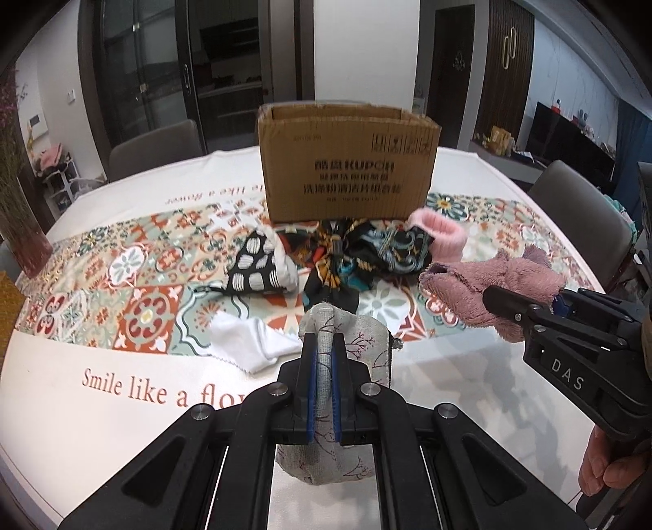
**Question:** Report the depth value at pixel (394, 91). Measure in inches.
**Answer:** Around 43.9 in

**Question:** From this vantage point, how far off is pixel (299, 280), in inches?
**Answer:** Around 11.2 in

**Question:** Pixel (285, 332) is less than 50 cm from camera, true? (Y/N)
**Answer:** Y

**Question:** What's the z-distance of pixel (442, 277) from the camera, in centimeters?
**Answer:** Around 16.0 cm

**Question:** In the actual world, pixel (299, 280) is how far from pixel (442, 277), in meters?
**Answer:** Around 0.166 m

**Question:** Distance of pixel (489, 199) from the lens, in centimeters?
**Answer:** Around 43.5 cm

